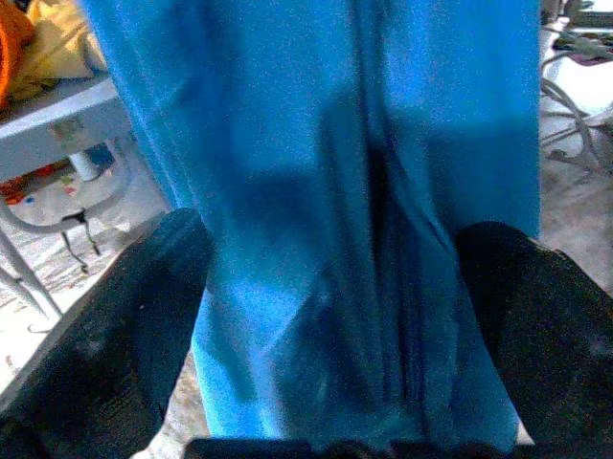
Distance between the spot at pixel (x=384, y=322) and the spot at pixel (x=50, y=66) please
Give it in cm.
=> 58.0
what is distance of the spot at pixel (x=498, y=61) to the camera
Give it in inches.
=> 3.6
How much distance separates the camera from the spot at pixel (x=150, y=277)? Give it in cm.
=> 7.0
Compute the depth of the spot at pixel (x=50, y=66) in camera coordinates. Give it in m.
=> 0.502
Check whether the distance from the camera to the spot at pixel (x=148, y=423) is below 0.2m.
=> yes
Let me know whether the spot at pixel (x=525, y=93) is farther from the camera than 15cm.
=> no
